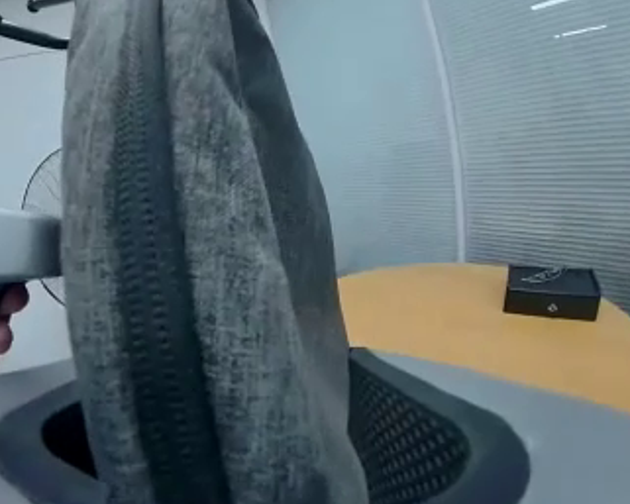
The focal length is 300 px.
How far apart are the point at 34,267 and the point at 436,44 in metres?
1.352

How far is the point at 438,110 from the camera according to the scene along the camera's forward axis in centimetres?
110.6

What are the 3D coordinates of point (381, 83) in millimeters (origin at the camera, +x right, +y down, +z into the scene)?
(331, -754, 1238)

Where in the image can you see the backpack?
(187, 261)

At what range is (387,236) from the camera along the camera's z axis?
1534mm

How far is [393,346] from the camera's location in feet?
2.274

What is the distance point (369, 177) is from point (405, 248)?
15.37 inches

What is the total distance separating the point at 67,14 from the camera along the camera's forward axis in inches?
37.70

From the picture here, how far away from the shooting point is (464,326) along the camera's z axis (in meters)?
0.721

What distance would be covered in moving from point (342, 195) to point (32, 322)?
78.56 inches

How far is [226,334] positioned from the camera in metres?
0.074

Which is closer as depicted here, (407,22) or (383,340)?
(383,340)

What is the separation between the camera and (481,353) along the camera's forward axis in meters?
0.620

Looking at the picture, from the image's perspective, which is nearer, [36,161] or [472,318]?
[472,318]

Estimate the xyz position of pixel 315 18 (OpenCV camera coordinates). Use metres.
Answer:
(0.054, -1.250, 1.328)

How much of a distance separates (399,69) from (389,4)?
11.51 inches

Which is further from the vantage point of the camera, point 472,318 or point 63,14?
point 63,14

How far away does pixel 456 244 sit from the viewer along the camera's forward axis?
49.74 inches
